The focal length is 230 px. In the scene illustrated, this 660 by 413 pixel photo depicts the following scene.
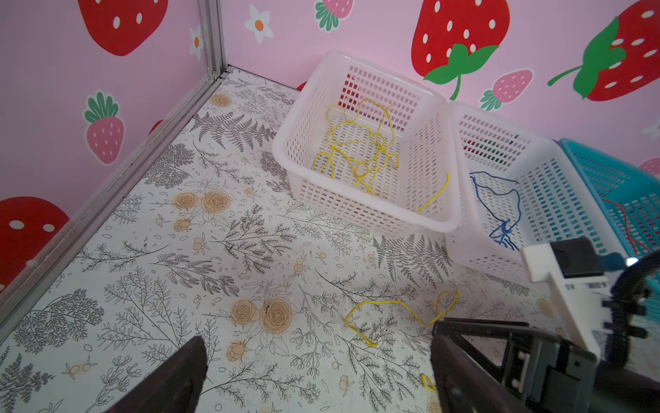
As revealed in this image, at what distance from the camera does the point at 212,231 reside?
1.071 feet

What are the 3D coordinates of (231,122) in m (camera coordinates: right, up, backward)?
(-0.173, 0.172, -0.449)

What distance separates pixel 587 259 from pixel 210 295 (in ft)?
1.219

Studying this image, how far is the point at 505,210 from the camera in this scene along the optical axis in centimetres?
50.0

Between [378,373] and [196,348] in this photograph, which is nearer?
[196,348]

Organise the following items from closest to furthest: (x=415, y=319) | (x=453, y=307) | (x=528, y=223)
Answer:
(x=415, y=319)
(x=453, y=307)
(x=528, y=223)

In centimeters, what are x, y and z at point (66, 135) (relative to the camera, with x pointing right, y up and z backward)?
(-31.8, 9.7, -28.9)

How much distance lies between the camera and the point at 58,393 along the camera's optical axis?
0.694 feet

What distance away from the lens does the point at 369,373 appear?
0.920ft

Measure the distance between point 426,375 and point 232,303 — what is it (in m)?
0.261

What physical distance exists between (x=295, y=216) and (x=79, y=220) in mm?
308

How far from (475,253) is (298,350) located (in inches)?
11.01

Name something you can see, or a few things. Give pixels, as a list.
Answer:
- cable (389, 302)

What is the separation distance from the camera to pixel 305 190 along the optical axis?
0.340 meters

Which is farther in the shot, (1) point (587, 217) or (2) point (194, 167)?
(1) point (587, 217)

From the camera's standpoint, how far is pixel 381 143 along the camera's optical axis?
1.696ft

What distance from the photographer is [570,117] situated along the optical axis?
1.723ft

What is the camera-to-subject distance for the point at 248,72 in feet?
1.909
